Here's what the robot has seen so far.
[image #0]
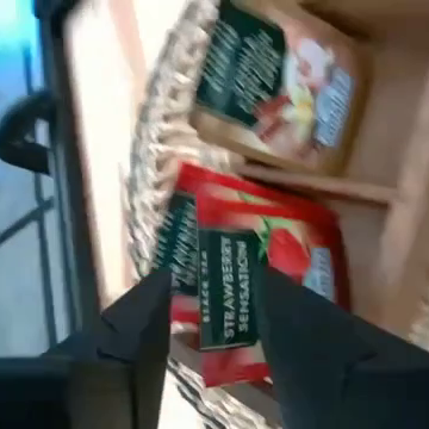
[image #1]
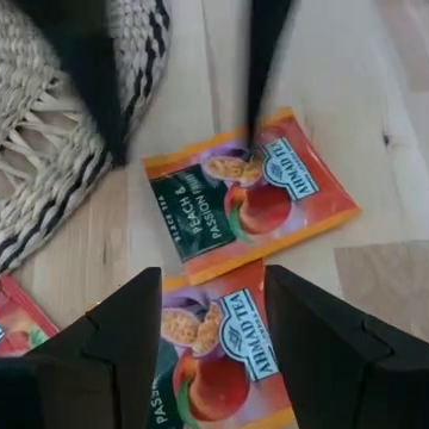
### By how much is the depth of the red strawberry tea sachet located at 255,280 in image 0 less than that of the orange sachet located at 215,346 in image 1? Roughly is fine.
43mm.

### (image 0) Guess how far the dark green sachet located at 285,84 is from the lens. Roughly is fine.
Around 155mm.

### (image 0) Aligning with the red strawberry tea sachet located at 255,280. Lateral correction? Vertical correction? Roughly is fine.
Right by 10mm, up by 4mm.

